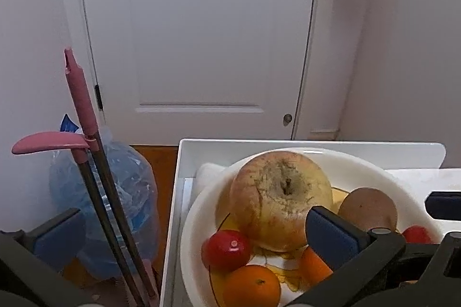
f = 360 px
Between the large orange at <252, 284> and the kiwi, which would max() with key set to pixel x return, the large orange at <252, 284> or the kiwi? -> the kiwi
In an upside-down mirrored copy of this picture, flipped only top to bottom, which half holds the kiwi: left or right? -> right
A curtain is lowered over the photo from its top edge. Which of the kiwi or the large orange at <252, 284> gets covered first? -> the kiwi
